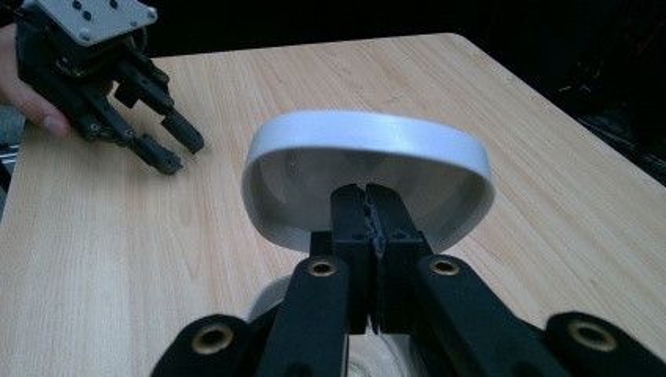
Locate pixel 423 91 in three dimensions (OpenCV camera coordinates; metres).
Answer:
(0.118, -0.125, 0.442)

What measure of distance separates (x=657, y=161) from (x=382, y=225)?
192.9 centimetres

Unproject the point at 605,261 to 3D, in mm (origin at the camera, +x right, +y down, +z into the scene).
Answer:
(237, 64, 294)

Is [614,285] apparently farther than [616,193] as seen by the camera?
No

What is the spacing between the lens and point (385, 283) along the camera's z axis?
7.7cm

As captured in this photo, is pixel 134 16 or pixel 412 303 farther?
pixel 134 16

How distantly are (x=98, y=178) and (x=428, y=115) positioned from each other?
34.5cm

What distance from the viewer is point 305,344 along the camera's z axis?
0.169 feet

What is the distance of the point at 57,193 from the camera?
0.277 m

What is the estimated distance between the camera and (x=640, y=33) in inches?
59.27

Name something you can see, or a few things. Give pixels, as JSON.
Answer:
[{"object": "white lid", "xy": [369, 178]}]

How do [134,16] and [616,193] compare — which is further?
[616,193]

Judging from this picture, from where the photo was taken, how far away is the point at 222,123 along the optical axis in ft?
1.177

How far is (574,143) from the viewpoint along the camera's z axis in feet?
1.325

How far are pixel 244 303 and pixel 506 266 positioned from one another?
209 millimetres

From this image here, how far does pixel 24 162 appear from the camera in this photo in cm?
29.4

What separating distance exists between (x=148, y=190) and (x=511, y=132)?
0.392 m

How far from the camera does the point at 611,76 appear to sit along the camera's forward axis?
164.2 centimetres
